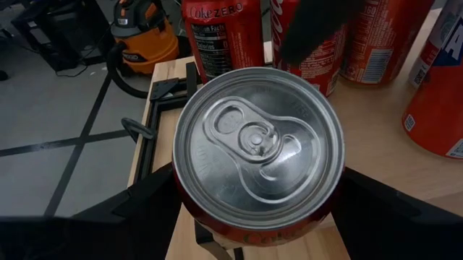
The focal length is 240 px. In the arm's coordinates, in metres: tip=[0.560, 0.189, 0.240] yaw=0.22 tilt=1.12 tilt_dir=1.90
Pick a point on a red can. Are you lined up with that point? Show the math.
Red can: pixel (258, 147)
Going straight down, the gripper lands at: (254, 172)
Error right in the image ≈ 0.006 m
Error up in the image ≈ -0.010 m (as if seen from straight overhead; perspective puts the point's pixel above the landing spot)
Image right, in the arm's axes = (cos(yaw), sin(yaw)) = (cos(0.22), sin(0.22)) = (0.976, 0.218)
Image up, in the arm's axes = (-sin(yaw), cos(yaw)) = (-0.218, 0.976)
Move = error right × image right + error up × image up = 0.006 × (0.976, 0.218) + (-0.010) × (-0.218, 0.976) = (0.008, -0.008) m
Target = tip + move = (0.560, 0.189) + (0.008, -0.008) = (0.568, 0.181) m
Length of the move = √(0.008² + (-0.008)²) = 0.011 m
Lined up (within 0.02 m)? 0.011 < 0.02, so yes
